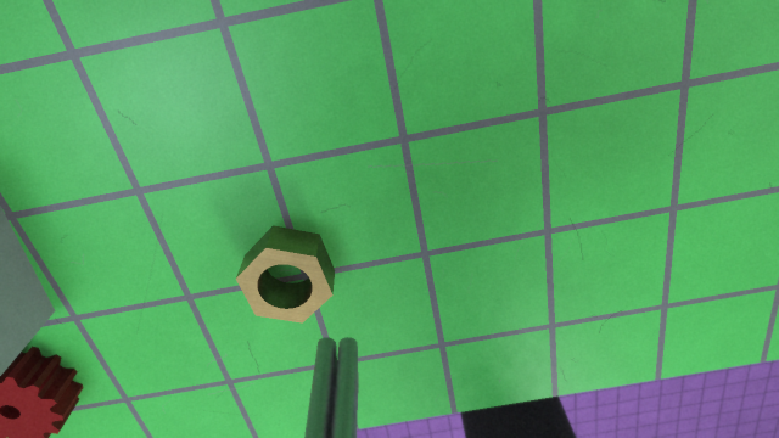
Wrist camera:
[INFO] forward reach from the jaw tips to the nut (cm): 6
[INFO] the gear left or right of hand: left
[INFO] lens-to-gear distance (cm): 21
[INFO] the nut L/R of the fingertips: left
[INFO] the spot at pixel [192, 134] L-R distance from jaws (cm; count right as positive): -5
